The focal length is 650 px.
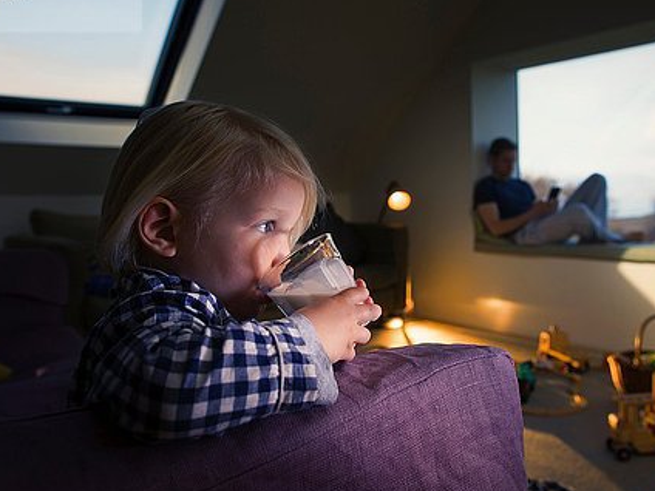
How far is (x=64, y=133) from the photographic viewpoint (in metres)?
3.85

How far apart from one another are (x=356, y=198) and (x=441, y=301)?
1.15 meters

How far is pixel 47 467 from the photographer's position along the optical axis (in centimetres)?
53

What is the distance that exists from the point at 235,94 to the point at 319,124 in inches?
27.1

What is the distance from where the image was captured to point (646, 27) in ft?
10.5

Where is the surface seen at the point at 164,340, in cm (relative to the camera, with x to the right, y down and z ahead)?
(-15, 9, 60)

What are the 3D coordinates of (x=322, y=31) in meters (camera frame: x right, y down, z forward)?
(-0.03, -1.25, 3.77)

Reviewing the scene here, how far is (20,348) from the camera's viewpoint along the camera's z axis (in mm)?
2113

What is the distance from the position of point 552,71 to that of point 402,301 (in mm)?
1811

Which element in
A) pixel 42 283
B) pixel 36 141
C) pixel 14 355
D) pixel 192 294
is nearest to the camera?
pixel 192 294

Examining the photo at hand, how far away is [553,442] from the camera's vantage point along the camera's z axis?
2.27 metres

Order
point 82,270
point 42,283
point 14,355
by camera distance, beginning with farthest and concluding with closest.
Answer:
point 82,270 → point 42,283 → point 14,355

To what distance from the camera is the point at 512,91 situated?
4.27 metres

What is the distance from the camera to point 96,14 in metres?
3.57

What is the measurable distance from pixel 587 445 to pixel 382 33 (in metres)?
2.70

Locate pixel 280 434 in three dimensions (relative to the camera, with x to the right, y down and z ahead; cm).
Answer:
(-4, 17, 61)

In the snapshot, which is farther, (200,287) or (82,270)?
(82,270)

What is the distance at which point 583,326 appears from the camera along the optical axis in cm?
355

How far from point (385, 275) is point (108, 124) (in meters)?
1.90

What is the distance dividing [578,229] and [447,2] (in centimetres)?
158

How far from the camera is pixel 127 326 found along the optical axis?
682mm

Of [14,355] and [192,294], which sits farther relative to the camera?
[14,355]

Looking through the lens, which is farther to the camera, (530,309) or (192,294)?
(530,309)
